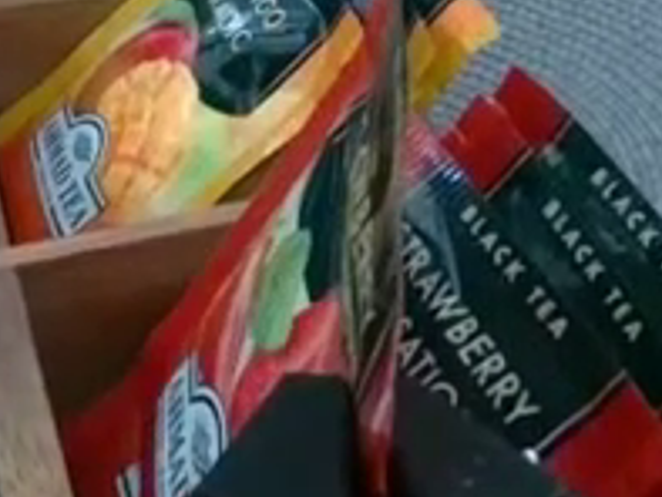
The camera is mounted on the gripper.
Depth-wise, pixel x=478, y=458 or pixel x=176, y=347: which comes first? pixel x=478, y=458
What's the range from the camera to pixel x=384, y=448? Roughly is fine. about 4 inches
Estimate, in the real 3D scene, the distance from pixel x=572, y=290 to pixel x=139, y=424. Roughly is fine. about 2 inches
